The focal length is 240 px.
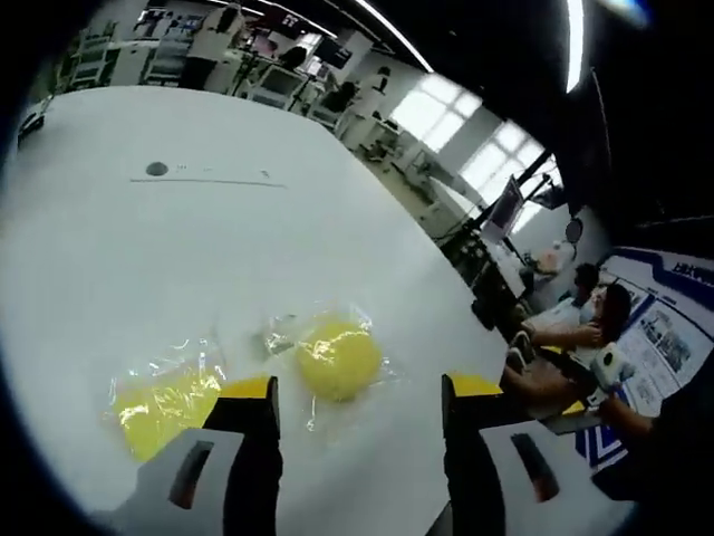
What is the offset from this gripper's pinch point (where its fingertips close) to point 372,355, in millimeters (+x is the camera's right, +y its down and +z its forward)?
(13, 39, 105)

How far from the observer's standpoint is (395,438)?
214 millimetres

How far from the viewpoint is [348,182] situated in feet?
1.997

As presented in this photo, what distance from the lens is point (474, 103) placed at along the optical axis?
3.653 metres

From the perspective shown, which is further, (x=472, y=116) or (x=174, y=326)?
(x=472, y=116)

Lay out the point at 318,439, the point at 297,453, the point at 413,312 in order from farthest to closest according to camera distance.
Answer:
1. the point at 413,312
2. the point at 318,439
3. the point at 297,453

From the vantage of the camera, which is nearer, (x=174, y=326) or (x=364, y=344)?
(x=174, y=326)

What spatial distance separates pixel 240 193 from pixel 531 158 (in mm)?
4940

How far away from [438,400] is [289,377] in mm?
219

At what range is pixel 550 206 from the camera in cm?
108.4

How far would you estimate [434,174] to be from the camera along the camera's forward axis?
4.385m

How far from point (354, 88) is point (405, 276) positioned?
271.9 cm

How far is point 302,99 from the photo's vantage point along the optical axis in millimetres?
2753

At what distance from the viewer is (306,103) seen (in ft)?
8.819

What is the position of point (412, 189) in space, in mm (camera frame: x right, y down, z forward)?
(1021, -1573, 4490)

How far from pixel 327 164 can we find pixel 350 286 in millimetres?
421

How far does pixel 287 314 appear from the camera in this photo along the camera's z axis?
24.8 cm

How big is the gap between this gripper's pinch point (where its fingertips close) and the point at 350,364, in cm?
9.3

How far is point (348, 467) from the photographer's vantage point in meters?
0.165

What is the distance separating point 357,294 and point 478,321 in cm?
37.8

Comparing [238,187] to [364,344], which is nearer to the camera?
[364,344]

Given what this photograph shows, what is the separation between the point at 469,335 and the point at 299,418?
1.347ft

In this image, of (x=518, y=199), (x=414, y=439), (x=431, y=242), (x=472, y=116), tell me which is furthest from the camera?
(x=472, y=116)

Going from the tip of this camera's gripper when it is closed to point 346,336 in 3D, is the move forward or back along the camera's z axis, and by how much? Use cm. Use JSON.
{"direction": "forward", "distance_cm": 10.0}

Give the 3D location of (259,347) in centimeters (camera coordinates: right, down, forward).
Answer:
(-9.8, 7.7, 20.3)

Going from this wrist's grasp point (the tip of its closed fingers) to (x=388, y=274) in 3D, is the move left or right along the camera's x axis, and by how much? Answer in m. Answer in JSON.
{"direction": "right", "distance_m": 0.052}

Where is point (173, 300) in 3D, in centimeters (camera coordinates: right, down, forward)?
(-17.8, 3.1, 17.0)
